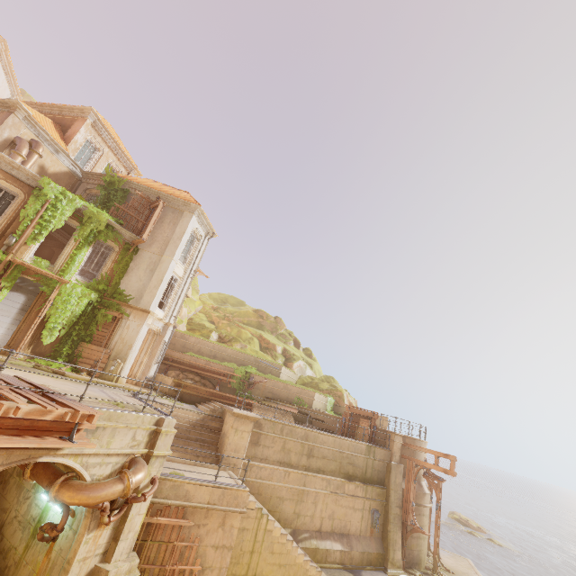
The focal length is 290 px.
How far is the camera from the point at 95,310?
1752cm

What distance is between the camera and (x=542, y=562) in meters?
35.6

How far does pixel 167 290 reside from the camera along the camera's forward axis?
2072 centimetres

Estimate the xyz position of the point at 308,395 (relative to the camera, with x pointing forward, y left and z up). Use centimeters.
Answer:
(2378, -167, -888)

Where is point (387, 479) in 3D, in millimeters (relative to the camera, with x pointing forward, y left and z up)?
(17938, -6194, -11912)

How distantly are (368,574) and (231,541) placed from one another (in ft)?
30.6

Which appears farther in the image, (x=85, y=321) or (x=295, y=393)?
(x=295, y=393)

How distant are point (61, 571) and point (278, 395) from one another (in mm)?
16443

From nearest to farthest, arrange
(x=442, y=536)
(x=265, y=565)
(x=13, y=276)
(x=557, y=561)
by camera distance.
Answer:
(x=265, y=565)
(x=13, y=276)
(x=442, y=536)
(x=557, y=561)

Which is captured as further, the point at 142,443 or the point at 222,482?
the point at 222,482

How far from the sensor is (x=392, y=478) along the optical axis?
58.5ft

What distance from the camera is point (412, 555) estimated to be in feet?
56.3

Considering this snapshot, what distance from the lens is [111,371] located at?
1650 cm

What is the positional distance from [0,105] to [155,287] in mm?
13429

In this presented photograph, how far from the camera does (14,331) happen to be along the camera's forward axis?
49.2 feet

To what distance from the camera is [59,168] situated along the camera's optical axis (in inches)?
775

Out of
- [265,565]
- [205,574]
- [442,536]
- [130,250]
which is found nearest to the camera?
[205,574]

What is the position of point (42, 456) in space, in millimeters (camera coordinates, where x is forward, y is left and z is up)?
(7035, 5991, -4122)

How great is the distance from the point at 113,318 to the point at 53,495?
1199cm

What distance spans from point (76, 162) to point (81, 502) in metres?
22.7

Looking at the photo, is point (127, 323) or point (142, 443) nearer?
point (142, 443)

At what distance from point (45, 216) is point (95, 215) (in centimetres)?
242

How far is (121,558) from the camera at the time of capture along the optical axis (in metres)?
8.72
